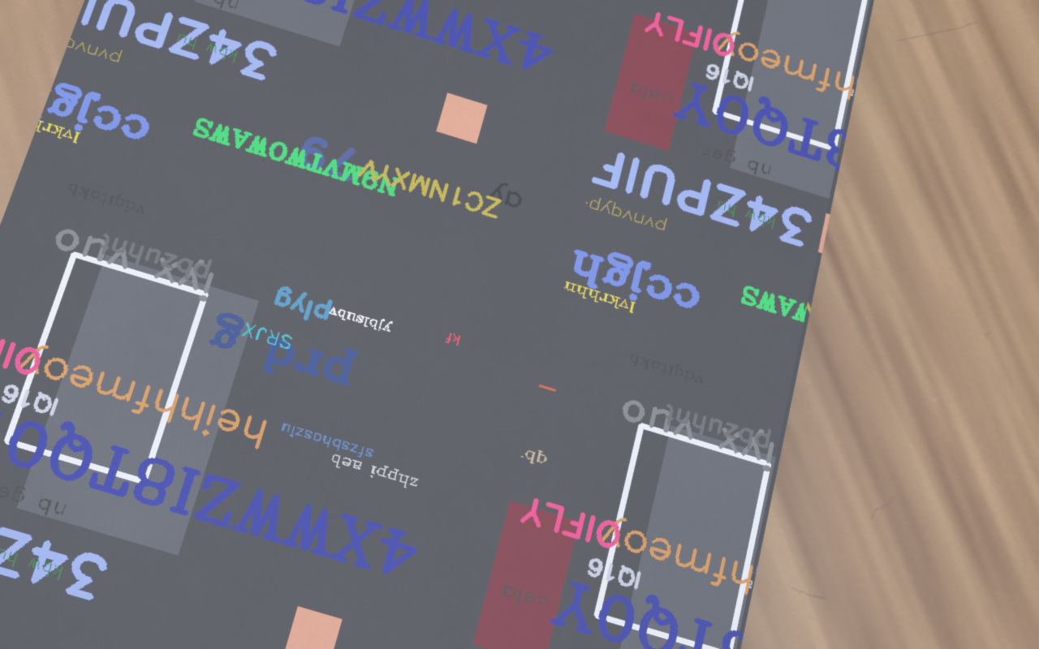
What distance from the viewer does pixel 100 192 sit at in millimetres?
462

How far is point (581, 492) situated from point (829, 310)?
8.1 centimetres

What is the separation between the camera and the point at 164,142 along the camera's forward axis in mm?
469

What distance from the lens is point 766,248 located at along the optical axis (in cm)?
48.4

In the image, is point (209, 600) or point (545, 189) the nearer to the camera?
point (209, 600)

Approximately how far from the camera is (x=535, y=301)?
0.470m

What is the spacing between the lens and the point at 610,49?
496 mm

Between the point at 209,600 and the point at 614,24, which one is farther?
the point at 614,24

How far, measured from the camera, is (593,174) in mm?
484

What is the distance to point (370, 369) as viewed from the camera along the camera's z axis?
0.458 metres

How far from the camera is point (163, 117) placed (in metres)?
0.471

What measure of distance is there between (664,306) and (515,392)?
0.112ft

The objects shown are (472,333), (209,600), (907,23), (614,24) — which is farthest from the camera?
(907,23)

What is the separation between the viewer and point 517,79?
48.9 cm

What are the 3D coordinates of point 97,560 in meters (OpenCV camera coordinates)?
(-0.071, 0.040, 0.434)

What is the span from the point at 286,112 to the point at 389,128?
0.76 inches

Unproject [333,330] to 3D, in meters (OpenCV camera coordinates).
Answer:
(-0.033, 0.001, 0.460)

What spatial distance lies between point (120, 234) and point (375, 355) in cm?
5.0

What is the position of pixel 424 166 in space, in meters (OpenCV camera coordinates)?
(-0.018, -0.029, 0.477)

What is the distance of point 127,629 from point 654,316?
11.3 centimetres

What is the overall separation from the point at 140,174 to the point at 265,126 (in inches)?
1.00

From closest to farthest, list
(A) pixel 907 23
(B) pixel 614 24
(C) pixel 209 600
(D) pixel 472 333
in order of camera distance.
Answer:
(C) pixel 209 600
(D) pixel 472 333
(B) pixel 614 24
(A) pixel 907 23
